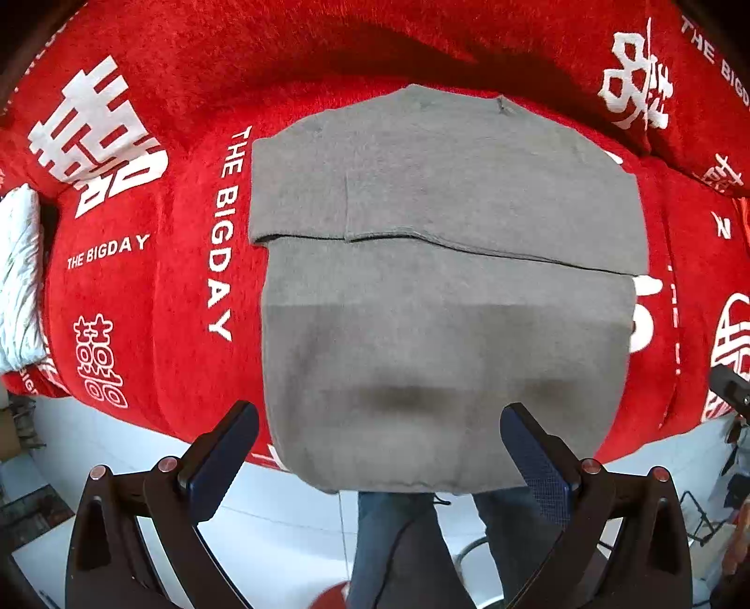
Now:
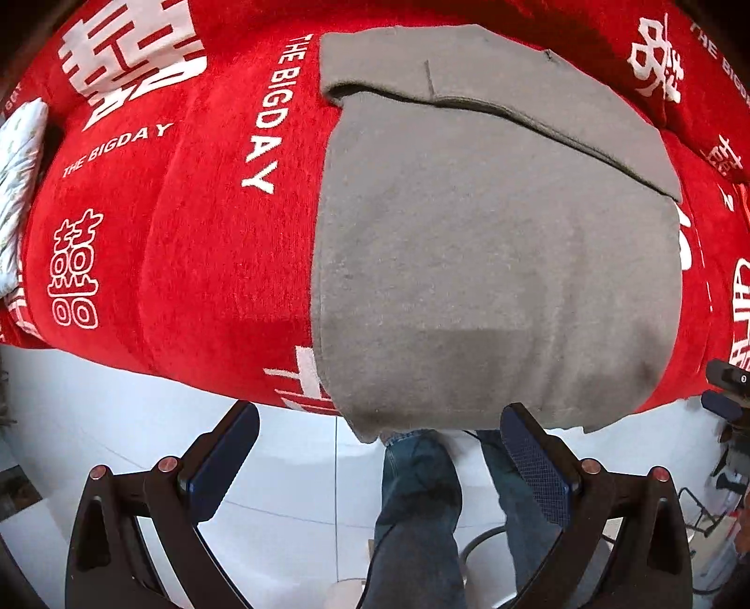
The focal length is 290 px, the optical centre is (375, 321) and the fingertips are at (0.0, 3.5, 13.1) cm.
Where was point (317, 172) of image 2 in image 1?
[258, 326]
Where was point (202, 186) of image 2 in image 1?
[182, 323]
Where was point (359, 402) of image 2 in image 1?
[316, 483]
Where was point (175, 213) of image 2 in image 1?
[168, 341]
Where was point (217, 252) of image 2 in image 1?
[203, 382]
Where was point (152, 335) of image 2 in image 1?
[172, 422]
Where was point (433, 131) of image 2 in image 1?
[349, 278]
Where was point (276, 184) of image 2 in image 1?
[232, 333]
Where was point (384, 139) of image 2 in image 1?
[304, 293]
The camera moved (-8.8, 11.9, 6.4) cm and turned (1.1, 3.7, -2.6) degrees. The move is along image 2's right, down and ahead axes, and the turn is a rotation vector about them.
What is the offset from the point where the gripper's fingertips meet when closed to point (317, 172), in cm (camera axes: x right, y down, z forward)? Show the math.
Match in image 1: (258, 326)
Lens distortion: too large to triangulate
Depth by eye: about 19.9 cm
Right of the camera: about -4.5 cm
Down from the camera: about -11.5 cm
Offset = (right, down, depth) - fingertips = (-4.5, -11.5, 19.9) - (0.0, 3.5, 13.1) = (-4.5, -15.0, 6.8) cm
Is that point where the fingertips would close? no
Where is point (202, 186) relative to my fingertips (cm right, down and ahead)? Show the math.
Match in image 1: (182, 323)
Lens distortion: too large to triangulate
Depth by eye: about 20.7 cm
Right of the camera: about -15.6 cm
Down from the camera: about -12.2 cm
Offset = (right, down, depth) - fingertips = (-15.6, -12.2, 20.7) - (0.0, 3.5, 13.1) = (-15.6, -15.7, 7.6) cm
Is that point where the fingertips would close? no
